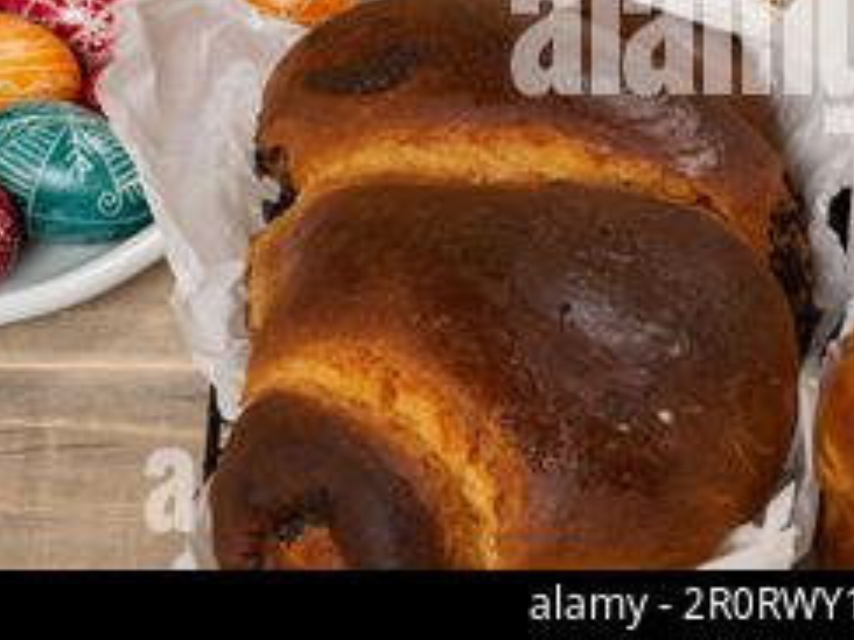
[request] Planning a pinch grasp: is the braided bread loaf @ x=509, y=309 narrower than the 330 millimeters finger gap?
[reply] Yep.
[request] The braided bread loaf @ x=509, y=309 or the egg with floral pattern @ x=61, y=173: which one is nearer the camera?
[reply] The braided bread loaf.
